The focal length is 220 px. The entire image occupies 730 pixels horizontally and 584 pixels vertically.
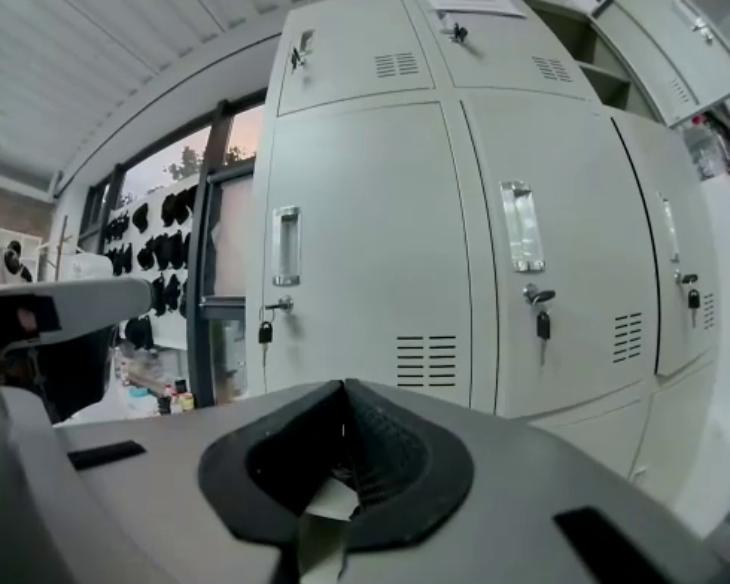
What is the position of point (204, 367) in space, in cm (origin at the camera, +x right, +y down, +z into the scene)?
(-97.5, 48.9, 116.9)

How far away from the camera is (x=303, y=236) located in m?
0.278

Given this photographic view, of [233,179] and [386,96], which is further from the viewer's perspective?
[233,179]

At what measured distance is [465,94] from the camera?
247 millimetres

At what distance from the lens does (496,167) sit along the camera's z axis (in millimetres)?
241

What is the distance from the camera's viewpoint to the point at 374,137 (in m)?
0.267

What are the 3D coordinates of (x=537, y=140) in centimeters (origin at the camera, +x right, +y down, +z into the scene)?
(24.4, -20.0, 23.1)

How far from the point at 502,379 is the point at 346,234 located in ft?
0.829

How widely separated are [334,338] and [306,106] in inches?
14.28

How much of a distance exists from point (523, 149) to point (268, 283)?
39.0 cm

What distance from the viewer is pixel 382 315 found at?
260 millimetres

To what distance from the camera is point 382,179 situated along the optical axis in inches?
10.39

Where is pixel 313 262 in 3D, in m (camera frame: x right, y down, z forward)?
(-0.065, -0.036, 0.275)

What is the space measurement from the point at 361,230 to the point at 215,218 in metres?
1.346

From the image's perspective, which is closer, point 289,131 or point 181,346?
point 289,131

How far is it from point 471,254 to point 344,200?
0.168 m

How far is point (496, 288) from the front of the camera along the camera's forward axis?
0.241 metres

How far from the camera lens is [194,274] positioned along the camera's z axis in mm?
1095

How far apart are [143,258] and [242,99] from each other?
145.3cm

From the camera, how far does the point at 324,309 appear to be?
27.2 centimetres
